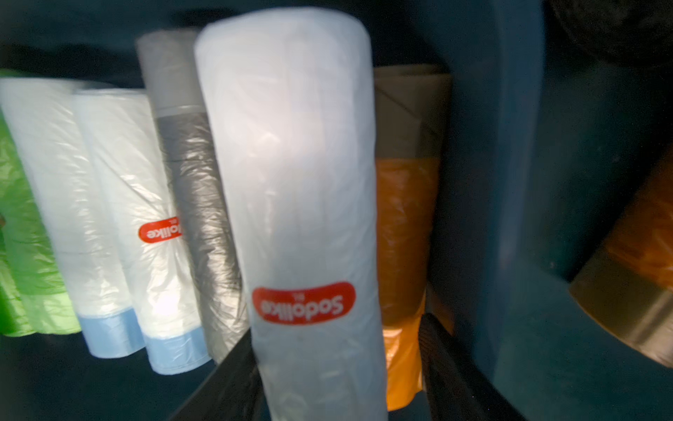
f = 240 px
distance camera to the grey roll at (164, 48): 9.3 cm
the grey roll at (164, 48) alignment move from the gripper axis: 7.3 cm left; 9.6 cm up
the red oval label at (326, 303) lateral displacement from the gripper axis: 0.7 cm left
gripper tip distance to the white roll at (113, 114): 13.4 cm
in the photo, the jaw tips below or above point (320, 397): above
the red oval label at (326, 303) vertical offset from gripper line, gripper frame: 3.9 cm up
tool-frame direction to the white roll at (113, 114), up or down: up
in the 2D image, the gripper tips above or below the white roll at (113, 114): below
